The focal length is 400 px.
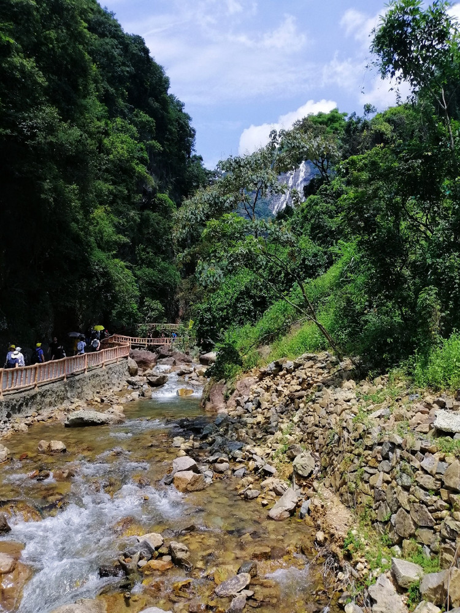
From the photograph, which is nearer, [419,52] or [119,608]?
[119,608]

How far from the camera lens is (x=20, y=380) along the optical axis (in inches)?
508

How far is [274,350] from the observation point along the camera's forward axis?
14.5 m

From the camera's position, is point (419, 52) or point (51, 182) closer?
point (419, 52)

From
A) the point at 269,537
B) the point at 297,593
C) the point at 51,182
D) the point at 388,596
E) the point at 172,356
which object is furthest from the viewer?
the point at 172,356

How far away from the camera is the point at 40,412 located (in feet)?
44.4

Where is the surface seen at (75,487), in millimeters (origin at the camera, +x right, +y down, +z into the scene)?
(-3099, 3629, 8055)

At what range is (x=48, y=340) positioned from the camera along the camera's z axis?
74.3ft

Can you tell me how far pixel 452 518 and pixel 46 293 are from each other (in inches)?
741

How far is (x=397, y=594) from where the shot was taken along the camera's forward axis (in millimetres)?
4281

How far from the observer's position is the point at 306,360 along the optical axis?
11.9 m

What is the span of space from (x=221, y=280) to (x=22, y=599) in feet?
25.5

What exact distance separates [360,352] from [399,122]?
3359cm

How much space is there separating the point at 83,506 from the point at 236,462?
136 inches

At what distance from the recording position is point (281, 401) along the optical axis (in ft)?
36.2

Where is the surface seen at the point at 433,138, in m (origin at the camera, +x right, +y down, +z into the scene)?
(4.40, -3.64, 8.68)

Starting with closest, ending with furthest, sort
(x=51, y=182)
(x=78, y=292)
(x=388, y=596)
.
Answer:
(x=388, y=596) < (x=51, y=182) < (x=78, y=292)

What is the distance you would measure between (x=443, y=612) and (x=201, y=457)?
21.7ft

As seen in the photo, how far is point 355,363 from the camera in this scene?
9172 millimetres

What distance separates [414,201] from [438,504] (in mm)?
6746

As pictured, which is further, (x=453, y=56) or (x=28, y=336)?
(x=28, y=336)

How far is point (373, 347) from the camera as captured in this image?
8.88 m

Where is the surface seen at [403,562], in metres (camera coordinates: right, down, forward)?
(1.94, 2.87, 4.49)
